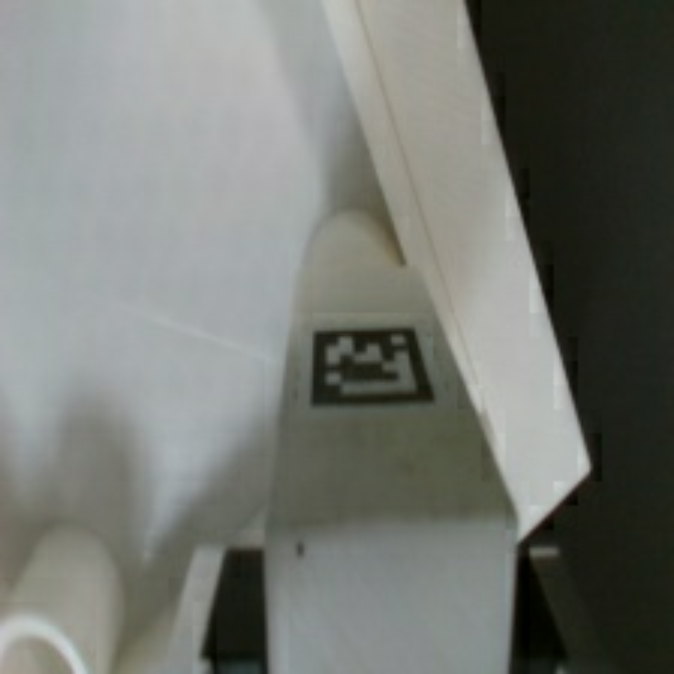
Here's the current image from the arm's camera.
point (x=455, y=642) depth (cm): 6.5
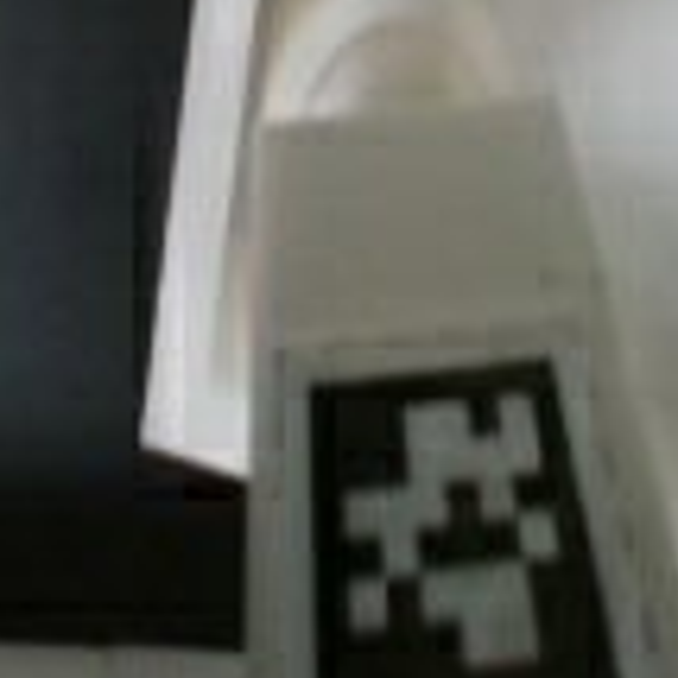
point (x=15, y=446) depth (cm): 15.8
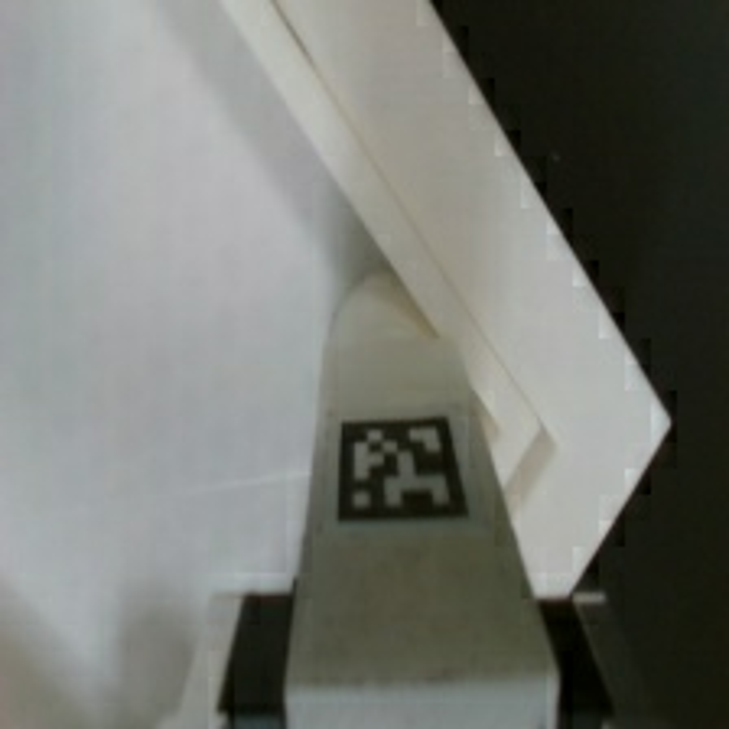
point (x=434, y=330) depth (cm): 12.1
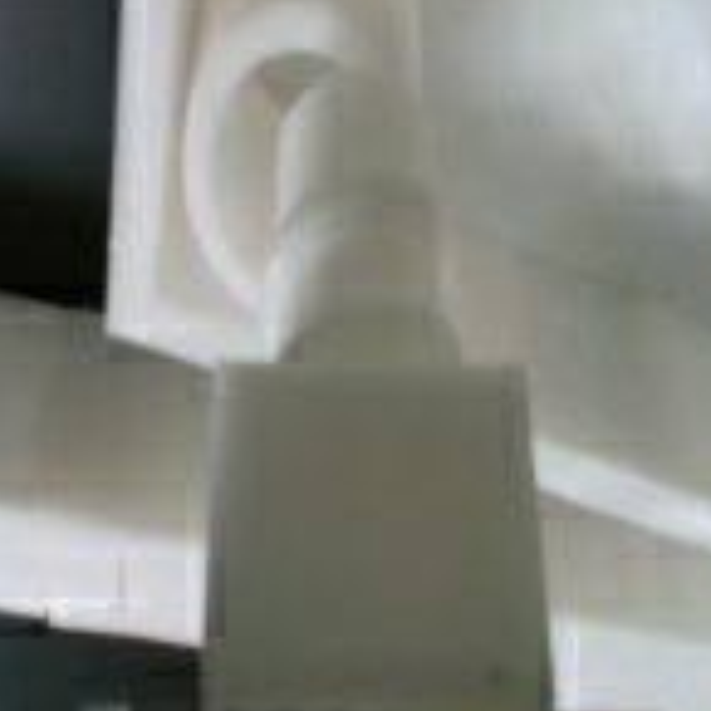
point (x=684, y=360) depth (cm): 14.7
